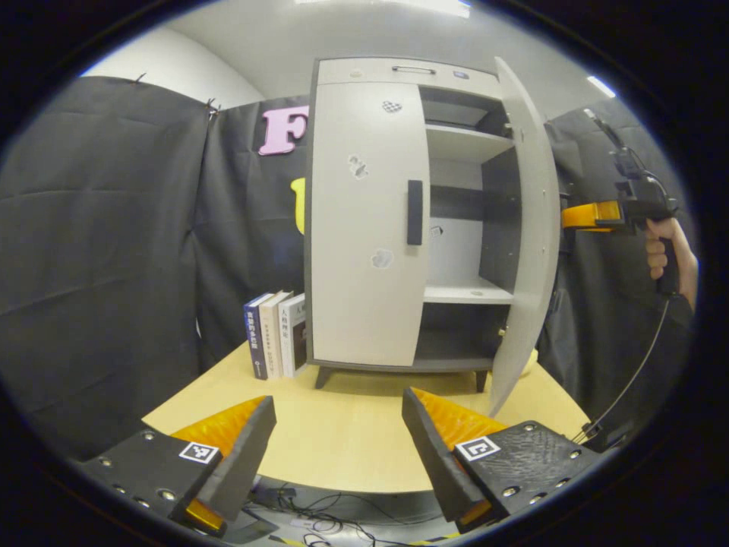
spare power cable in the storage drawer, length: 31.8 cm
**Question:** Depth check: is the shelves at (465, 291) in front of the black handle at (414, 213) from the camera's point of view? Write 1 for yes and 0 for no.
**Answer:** 0

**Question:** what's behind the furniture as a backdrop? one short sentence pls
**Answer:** Black fabric curtains hang behind it.

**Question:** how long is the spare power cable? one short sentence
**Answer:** The spare power cable is 31.8 cm long.

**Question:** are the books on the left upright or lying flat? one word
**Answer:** Upright

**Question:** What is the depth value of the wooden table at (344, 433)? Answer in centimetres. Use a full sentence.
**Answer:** The z-distance from the camera to the wooden table at (344, 433) is 47.9 centimeters.

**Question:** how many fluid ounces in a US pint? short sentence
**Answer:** A US pint is 16 US fluid ounces.

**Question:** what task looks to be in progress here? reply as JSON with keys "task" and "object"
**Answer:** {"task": "opening or closing a door", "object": "cabinet"}

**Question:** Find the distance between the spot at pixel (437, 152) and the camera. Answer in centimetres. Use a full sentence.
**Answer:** The camera is separated from the spot at pixel (437, 152) by 67.7 centimeters.

